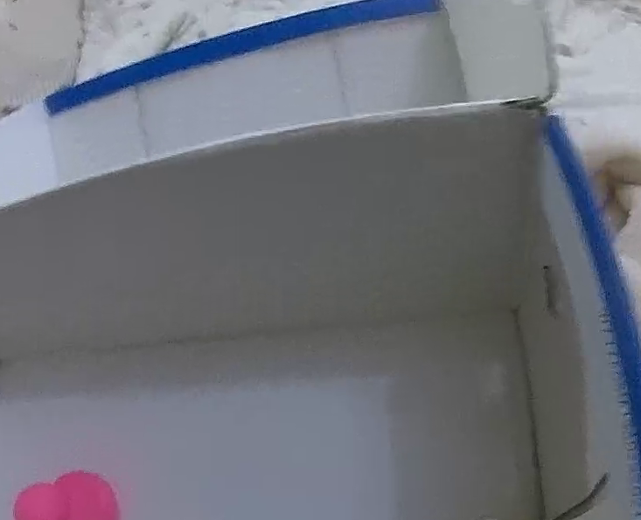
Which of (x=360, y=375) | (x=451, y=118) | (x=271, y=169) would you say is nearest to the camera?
(x=451, y=118)

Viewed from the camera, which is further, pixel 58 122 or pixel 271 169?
pixel 58 122

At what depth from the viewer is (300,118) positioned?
0.397 meters

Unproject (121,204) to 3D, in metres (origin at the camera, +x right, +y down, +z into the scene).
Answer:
(-0.078, -0.025, 0.206)

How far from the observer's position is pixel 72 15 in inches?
33.05

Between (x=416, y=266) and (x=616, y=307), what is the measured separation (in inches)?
4.55

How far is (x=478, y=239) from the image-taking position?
8.54 inches

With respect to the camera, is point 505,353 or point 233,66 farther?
point 233,66

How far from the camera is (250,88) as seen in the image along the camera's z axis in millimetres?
398

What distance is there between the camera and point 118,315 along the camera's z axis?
0.268 m

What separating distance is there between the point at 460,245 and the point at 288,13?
783 mm

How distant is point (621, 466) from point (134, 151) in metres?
0.404

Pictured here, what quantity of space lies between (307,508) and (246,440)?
46mm

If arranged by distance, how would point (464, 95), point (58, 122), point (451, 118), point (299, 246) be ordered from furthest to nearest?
point (58, 122) > point (464, 95) > point (299, 246) > point (451, 118)

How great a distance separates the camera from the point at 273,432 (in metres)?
0.244

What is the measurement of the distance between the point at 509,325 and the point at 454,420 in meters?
0.056

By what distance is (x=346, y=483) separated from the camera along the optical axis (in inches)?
8.70

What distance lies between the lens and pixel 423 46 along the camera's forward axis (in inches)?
14.71

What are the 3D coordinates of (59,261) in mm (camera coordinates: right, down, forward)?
(-121, -3, 232)

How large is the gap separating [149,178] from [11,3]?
0.822 metres

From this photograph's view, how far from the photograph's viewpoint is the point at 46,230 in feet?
0.704

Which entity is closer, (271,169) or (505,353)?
(271,169)

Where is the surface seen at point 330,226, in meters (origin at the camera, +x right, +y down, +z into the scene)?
(0.004, -0.013, 0.216)
